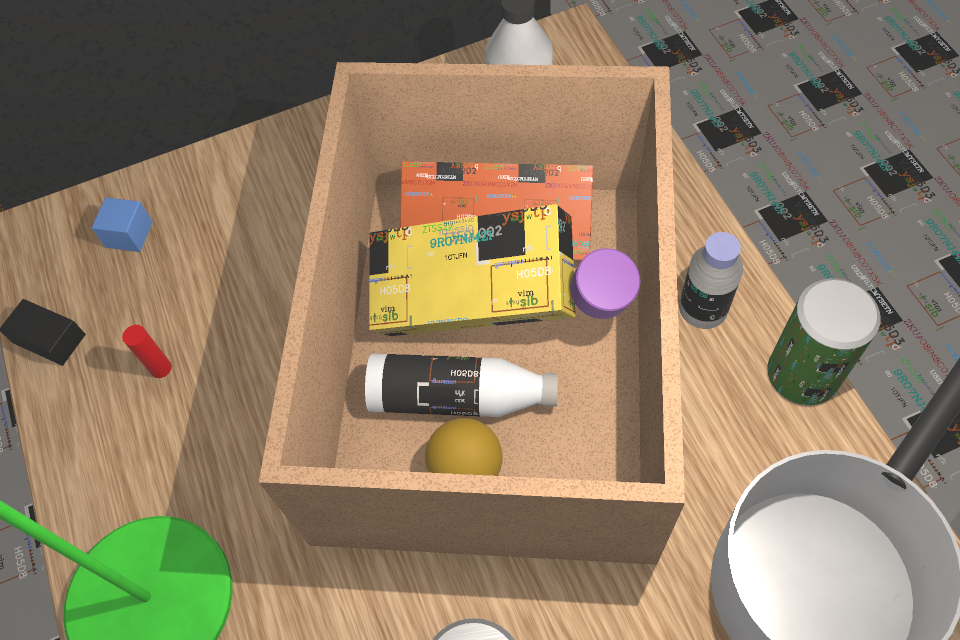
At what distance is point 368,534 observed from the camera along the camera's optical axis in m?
0.774

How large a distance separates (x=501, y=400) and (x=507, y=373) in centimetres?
2.4

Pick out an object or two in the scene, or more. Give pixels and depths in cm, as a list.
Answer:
- box [472,272]: 83.6 cm
- bottle [711,281]: 83.1 cm

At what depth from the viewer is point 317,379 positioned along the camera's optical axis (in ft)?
2.545

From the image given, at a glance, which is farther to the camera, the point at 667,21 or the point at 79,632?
the point at 667,21

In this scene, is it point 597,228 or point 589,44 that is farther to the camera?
point 589,44

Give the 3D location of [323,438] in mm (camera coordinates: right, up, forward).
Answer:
(-134, -101, 804)

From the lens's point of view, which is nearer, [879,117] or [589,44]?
[589,44]

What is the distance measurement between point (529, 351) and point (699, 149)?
108.8 centimetres

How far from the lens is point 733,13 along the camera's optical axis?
201.4 cm

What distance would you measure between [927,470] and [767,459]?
0.832m

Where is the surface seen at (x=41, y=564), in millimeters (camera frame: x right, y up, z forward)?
(-707, -394, 1518)

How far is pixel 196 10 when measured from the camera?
3.433 ft

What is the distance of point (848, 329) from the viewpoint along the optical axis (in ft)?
2.484

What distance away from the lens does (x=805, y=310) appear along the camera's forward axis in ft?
2.518

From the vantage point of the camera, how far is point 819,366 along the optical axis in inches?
30.95

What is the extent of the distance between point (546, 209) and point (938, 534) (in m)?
0.403

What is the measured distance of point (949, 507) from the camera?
148.5 centimetres
